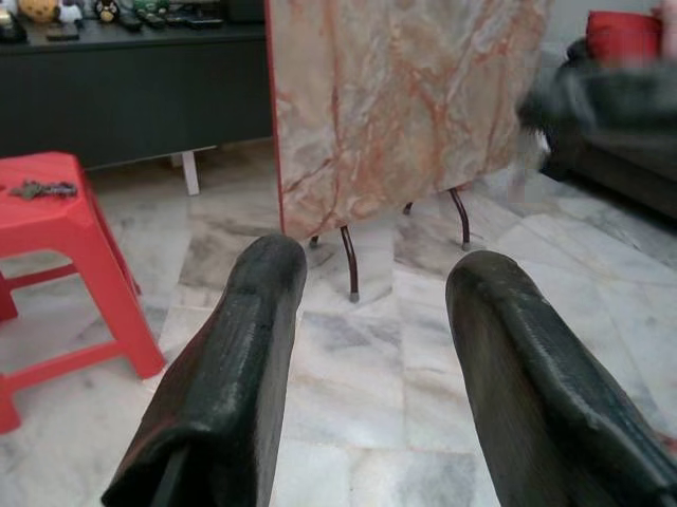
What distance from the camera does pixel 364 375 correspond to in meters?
0.997

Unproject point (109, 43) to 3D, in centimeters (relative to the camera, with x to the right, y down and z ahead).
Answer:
(-59.0, -54.1, 109.5)

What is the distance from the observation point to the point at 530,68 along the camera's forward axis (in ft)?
3.960

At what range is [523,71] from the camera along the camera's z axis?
3.913ft

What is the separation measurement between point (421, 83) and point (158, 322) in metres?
0.863

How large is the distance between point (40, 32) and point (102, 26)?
0.157 metres

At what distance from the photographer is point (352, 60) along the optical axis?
85.5 centimetres

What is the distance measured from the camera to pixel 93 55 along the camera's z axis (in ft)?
3.581

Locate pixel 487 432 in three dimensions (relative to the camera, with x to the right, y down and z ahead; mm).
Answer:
(28, 34, 81)

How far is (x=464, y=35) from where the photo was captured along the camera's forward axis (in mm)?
1002

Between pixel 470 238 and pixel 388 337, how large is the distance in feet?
1.771

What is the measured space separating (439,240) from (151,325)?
0.901 metres

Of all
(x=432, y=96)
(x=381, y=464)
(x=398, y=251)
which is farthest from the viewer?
(x=398, y=251)

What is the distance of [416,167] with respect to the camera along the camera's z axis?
3.662 ft

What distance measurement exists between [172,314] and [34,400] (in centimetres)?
33.1

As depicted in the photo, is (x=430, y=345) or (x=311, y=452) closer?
(x=311, y=452)

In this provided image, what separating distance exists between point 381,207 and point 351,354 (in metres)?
0.378

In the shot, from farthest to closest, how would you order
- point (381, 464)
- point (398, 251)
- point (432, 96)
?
point (398, 251), point (432, 96), point (381, 464)

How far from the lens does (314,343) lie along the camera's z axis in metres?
1.059

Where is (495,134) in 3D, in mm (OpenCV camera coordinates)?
(459, -352, 1258)

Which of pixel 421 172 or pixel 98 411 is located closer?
pixel 98 411

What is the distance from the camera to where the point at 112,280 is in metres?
0.801
